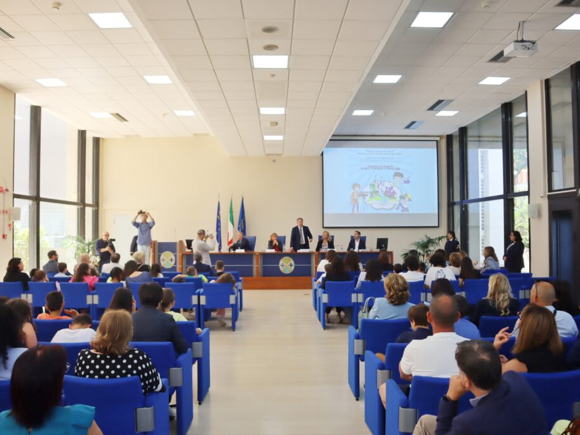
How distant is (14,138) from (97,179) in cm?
496

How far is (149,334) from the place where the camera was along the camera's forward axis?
12.2 feet

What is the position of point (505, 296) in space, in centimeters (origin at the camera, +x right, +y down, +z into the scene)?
(201, 74, 460)

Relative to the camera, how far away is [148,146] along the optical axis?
16285 millimetres

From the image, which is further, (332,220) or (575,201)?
(332,220)

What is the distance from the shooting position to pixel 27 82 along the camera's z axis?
33.0ft

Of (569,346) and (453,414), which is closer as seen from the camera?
(453,414)

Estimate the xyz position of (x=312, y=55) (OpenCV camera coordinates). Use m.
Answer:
(0.34, -2.45, 7.35)

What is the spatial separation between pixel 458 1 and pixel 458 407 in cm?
602

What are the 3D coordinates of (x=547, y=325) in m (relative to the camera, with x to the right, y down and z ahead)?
(1.45, 0.61, 2.77)

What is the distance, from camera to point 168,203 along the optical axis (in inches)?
640

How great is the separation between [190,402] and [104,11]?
18.3ft

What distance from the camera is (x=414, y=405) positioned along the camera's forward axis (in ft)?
8.75

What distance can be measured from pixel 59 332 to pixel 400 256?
45.9ft

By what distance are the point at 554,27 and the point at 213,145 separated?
11.0 metres

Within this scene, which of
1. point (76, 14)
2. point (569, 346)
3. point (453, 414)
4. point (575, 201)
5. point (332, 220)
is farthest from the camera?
point (332, 220)

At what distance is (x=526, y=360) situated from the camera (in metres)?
2.81

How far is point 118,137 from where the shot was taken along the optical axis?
16231 mm

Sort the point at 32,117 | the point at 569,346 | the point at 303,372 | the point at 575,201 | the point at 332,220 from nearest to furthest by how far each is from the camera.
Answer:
the point at 569,346
the point at 303,372
the point at 575,201
the point at 32,117
the point at 332,220

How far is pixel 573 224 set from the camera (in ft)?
31.4

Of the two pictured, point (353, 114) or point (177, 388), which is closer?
point (177, 388)

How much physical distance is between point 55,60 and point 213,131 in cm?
459

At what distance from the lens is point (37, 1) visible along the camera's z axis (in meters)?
6.40
